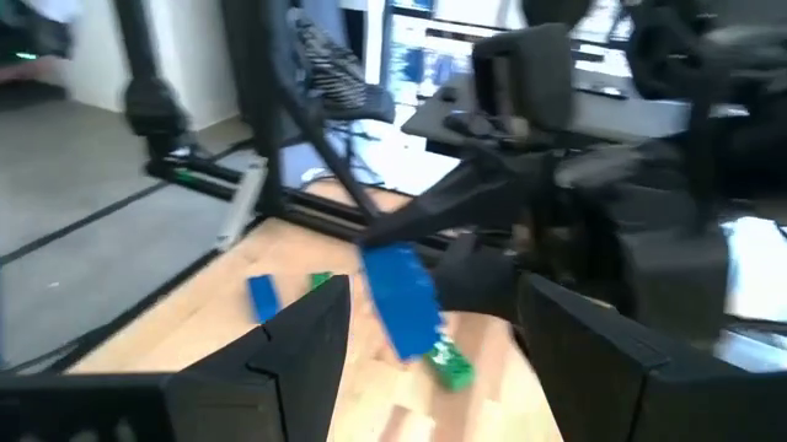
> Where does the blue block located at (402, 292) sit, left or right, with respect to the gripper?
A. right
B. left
B. left
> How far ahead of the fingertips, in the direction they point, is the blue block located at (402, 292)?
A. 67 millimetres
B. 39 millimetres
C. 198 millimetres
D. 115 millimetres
B. 39 millimetres
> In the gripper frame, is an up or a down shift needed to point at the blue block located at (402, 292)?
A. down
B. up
A. down
